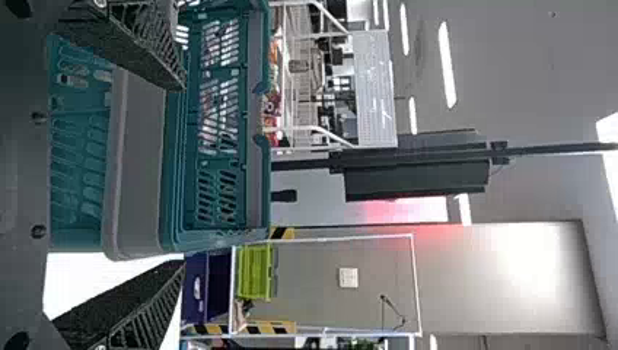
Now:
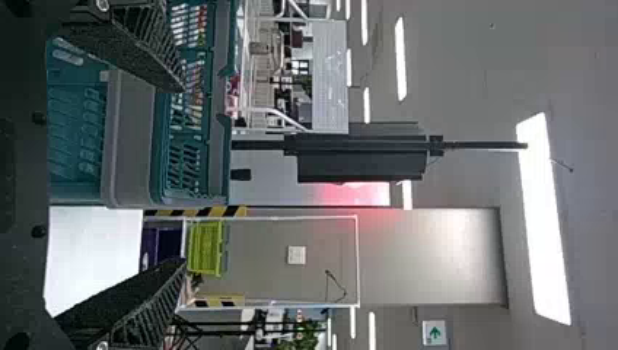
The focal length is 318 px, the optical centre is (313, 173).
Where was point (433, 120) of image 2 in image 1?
[489, 126]
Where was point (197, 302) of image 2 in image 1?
[249, 328]
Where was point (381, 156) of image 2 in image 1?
[436, 169]
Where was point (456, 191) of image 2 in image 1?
[524, 203]
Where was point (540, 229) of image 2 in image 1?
out of view
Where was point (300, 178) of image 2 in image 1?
[349, 197]
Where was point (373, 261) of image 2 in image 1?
[434, 284]
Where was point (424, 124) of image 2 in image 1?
[481, 131]
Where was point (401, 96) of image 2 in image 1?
[450, 104]
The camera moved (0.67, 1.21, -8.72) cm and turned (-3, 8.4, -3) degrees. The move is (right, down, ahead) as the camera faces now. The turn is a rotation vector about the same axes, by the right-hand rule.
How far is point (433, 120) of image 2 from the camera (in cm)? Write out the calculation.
Same point in image 1: (489, 126)
Lens distortion: small
With the camera's turn undone = (489, 126) rotated by (3, -8.4, 3) degrees = (436, 120)
Shift in x = 436 − 433 = 3 px, too small to triangulate
Depth by eye ≈ 360.5 cm
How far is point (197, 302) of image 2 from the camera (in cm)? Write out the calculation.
Same point in image 1: (249, 328)
Lens distortion: small
With the camera's turn undone = (249, 328) rotated by (3, -8.4, 3) degrees = (193, 309)
Shift in y = 309 − 302 = 7 px, too small to triangulate
Depth by eye ≈ 213.3 cm
